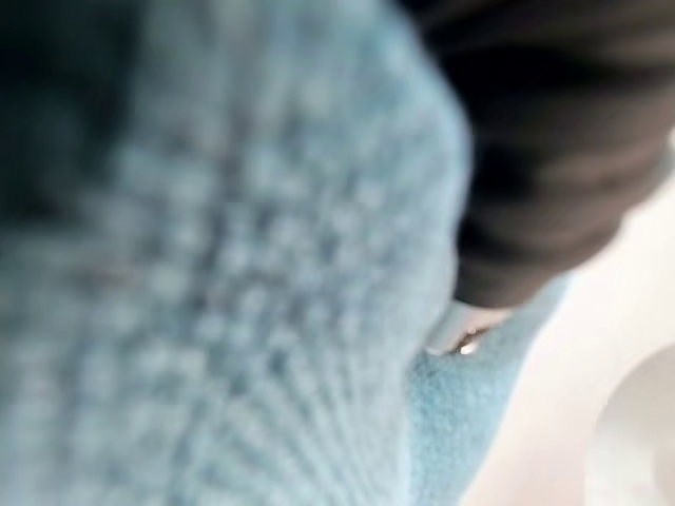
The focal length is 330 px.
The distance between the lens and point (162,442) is 0.045 metres.
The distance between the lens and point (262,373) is 0.053 metres.
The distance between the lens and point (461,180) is 0.071 metres.
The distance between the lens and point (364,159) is 0.057 metres.
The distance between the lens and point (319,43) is 0.045 metres.
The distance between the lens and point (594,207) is 0.074 metres.
